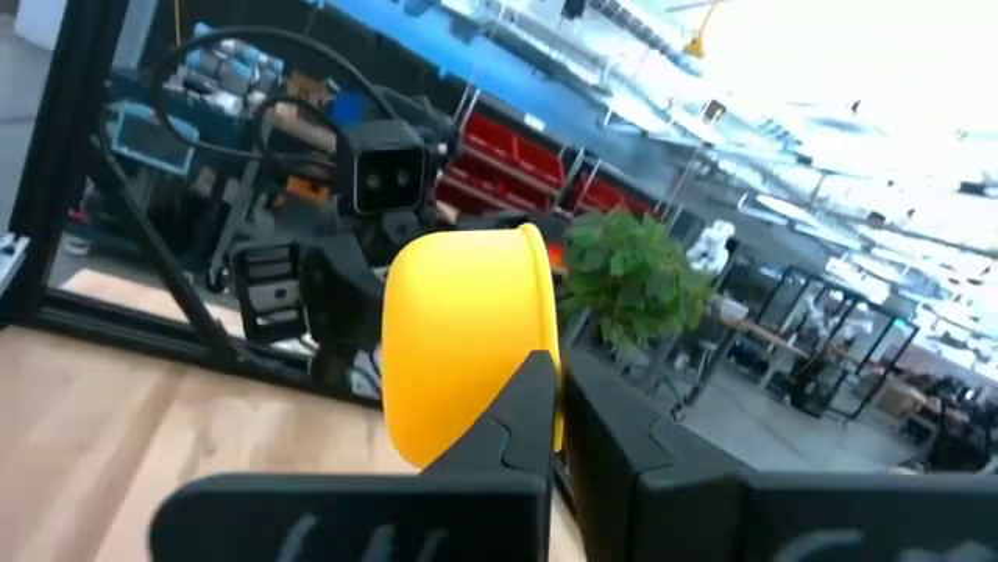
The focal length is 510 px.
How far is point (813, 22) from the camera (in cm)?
344.3
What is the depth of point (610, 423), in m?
0.070
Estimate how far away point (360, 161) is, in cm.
28.5
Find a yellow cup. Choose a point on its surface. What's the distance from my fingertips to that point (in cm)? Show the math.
Where the fingertips would meet: at (550, 371), depth ≈ 10.9 cm
Yellow cup: at (470, 294), depth ≈ 11.4 cm
Ahead = object depth − fingertip depth = 11.4 − 10.9 = 0.5 cm
Right of the fingertips ≈ -1.7 cm
Down from the fingertips ≈ -1.6 cm
Straight-line distance = √(ahead² + right² + down²) = √(0.5² + (-1.7)² + (-1.6)²) = 2.4 cm
